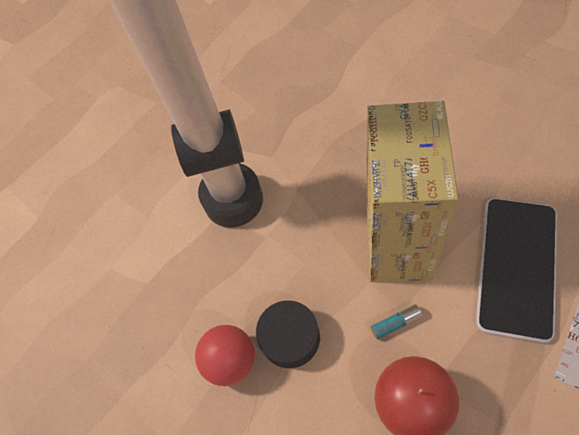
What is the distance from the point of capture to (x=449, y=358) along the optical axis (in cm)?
53.2

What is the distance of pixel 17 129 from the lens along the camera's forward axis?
2.375 ft

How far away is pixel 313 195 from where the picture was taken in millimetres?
628

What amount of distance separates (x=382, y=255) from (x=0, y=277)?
43.0 cm

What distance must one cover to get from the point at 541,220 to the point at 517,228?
0.027 meters

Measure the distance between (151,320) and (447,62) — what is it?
0.466 meters

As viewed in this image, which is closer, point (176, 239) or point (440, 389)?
point (440, 389)

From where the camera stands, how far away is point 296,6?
0.763 meters

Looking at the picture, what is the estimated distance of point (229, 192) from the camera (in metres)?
0.579

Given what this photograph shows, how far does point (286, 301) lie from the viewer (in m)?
0.547

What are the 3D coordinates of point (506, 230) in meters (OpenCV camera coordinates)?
(0.223, 0.013, 0.574)

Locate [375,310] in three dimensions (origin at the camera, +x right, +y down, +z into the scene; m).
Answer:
(0.086, 0.094, 0.561)

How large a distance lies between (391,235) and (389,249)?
2.8 centimetres

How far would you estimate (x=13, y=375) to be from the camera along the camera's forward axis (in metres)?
0.575

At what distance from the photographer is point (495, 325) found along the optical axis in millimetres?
532

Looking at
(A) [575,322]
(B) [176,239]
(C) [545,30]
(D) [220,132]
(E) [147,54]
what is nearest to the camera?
(E) [147,54]

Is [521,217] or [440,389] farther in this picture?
[521,217]

